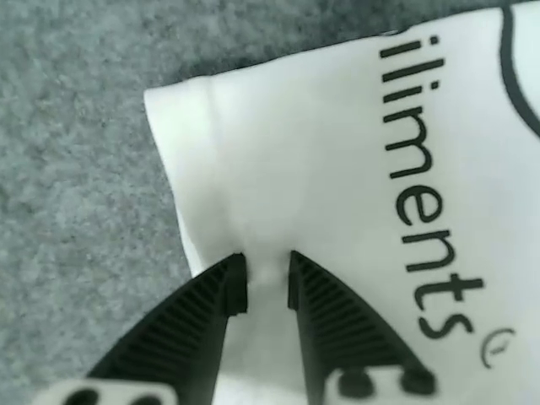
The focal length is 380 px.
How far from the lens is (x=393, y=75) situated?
0.369 ft

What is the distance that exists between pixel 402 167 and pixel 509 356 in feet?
0.216

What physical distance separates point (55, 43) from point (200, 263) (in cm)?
8.2

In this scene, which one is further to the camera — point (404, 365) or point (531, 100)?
point (531, 100)

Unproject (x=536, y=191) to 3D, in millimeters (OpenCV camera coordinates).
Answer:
(77, -3, 111)

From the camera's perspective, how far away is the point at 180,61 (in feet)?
0.384

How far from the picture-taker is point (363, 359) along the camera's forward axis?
8.2 cm

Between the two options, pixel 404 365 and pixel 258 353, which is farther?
pixel 258 353

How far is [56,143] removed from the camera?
122 mm

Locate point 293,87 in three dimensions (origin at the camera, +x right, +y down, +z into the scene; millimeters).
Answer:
(7, -35, 115)

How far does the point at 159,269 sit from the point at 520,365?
0.384 ft

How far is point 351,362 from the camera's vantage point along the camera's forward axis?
0.082m

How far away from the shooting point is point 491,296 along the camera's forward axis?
0.115 meters

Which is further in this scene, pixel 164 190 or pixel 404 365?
pixel 164 190

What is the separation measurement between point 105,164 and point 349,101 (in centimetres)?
7.9

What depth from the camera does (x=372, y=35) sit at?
114 mm

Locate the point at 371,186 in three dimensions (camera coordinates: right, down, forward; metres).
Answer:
(0.031, -0.005, 0.116)

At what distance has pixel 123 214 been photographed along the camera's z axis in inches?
4.95

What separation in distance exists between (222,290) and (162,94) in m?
0.062

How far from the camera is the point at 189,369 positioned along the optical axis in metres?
0.083

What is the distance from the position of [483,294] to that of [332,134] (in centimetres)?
6.6
